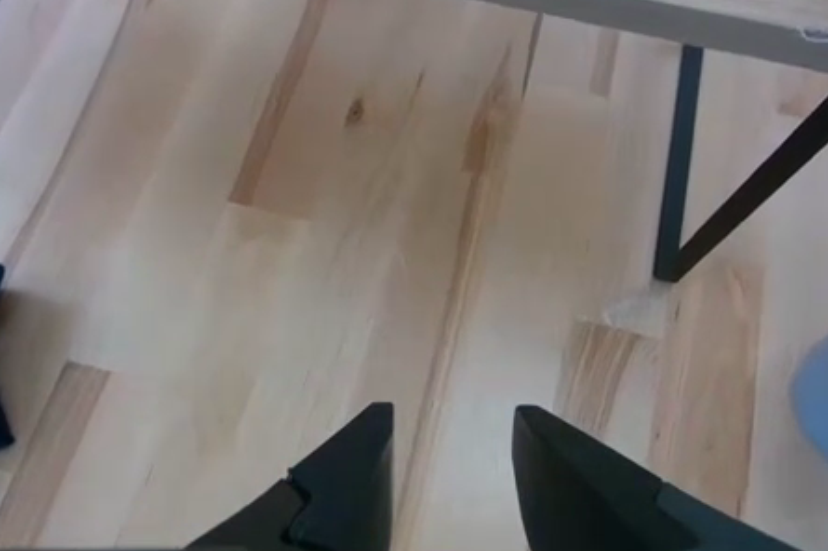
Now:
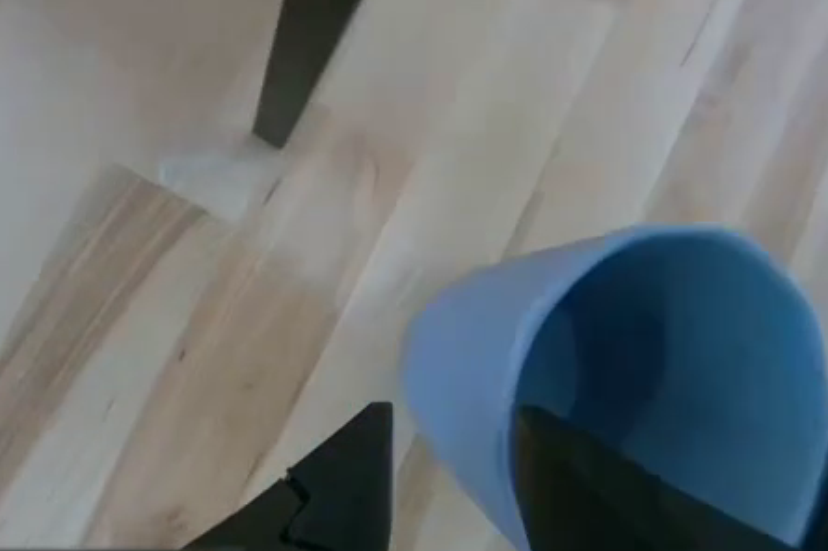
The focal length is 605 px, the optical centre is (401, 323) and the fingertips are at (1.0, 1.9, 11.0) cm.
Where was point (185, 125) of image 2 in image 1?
[610, 285]
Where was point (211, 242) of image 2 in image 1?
[650, 354]
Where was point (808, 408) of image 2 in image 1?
out of view
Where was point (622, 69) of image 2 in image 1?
out of view
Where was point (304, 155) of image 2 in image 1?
[691, 282]
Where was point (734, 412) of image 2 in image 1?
out of view
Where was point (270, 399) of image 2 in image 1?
[729, 453]
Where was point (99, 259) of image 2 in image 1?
[587, 380]
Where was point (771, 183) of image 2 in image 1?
out of view
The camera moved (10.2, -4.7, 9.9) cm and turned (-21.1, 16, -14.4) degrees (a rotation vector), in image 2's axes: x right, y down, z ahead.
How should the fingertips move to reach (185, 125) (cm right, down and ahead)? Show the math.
In image 1: (610, 285)
Lens distortion: small
With the camera's turn undone = (610, 285) rotated by (21.1, -16, 14.4) degrees = (474, 91)
Parallax in x = 474 − 185 = 289 px
Pixels from centre = 474 − 401 = 73 px
Depth = (focal length × move right − pixels from centre × move ahead) ÷ parallax = (605 × 10.2 − 73 × 9.9) ÷ 289 = (6171 − 722.7) ÷ 289 = 5448.3 ÷ 289 = 18.9 cm
Right of the camera = (x − centre x) × depth ÷ focal length = (185 − 401) × 18.9 ÷ 605 = -6.7 cm
Down from the camera = (y − centre y) × depth ÷ focal length = (125 − 323) × 18.9 ÷ 605 = -6.2 cm
Offset = (right, down, depth) − fingertips = (-6.7, -6.2, 18.9) − (1.0, 1.9, 11.0) = (-7.7, -8.1, 7.9) cm
If I closed now, would that point be between the fingertips? no
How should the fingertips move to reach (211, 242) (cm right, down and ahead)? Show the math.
In image 1: (650, 354)
Lens distortion: small
With the camera's turn undone = (650, 354) rotated by (21.1, -16, 14.4) degrees = (486, 171)
Parallax in x = 486 − 211 = 275 px
Pixels from centre = 486 − 401 = 85 px
Depth = (focal length × move right − pixels from centre × move ahead) ÷ parallax = (605 × 10.2 − 85 × 9.9) ÷ 275 = (6171 − 841.5) ÷ 275 = 5329.5 ÷ 275 = 19.4 cm
Right of the camera = (x − centre x) × depth ÷ focal length = (211 − 401) × 19.4 ÷ 605 = -6.1 cm
Down from the camera = (y − centre y) × depth ÷ focal length = (242 − 323) × 19.4 ÷ 605 = -2.6 cm
Offset = (right, down, depth) − fingertips = (-6.1, -2.6, 19.4) − (1.0, 1.9, 11.0) = (-7.1, -4.5, 8.4) cm
If I closed now, would that point be between the fingertips? no
